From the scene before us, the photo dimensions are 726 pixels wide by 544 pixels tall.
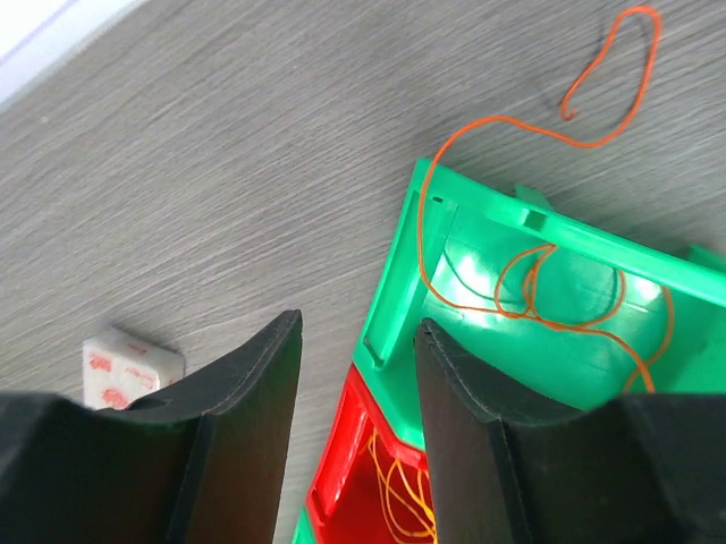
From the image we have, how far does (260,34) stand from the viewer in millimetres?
251

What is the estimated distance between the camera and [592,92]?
0.704ft

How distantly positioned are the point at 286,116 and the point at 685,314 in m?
0.243

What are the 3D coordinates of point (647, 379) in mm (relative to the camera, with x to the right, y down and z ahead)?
(156, 59, 243)

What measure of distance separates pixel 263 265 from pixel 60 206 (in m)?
0.169

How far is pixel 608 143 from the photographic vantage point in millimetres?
219

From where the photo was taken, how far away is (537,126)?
8.86 inches

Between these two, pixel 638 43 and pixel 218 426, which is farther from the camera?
pixel 638 43

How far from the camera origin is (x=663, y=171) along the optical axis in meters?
0.216

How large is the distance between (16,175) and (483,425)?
39.6cm

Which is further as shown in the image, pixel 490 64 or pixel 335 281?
pixel 335 281

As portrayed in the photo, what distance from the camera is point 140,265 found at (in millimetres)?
320

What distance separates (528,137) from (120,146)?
25.9 centimetres

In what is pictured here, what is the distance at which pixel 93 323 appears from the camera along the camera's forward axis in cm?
34.9

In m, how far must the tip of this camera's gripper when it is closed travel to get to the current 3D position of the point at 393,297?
0.084

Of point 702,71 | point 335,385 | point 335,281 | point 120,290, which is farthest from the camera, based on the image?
point 120,290

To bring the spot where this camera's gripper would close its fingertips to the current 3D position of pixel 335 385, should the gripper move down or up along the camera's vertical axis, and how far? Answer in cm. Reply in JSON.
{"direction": "down", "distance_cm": 6.0}

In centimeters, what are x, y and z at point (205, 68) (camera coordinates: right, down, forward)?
(-9.6, -12.2, 26.5)

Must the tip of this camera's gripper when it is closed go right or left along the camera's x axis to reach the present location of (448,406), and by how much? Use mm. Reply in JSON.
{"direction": "right", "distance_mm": 20}

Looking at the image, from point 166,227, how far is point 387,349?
7.06 inches

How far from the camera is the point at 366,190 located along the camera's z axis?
25.9 centimetres

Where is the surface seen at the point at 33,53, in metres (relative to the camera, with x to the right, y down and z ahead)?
(-0.224, -0.147, 0.297)

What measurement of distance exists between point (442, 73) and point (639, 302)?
6.27 inches

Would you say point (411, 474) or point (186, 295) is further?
point (186, 295)

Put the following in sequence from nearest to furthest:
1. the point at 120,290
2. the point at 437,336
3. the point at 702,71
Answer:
the point at 437,336 < the point at 702,71 < the point at 120,290

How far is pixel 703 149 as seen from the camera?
0.209 meters

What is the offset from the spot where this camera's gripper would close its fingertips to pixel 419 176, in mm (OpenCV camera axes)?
(29, -64, 67)
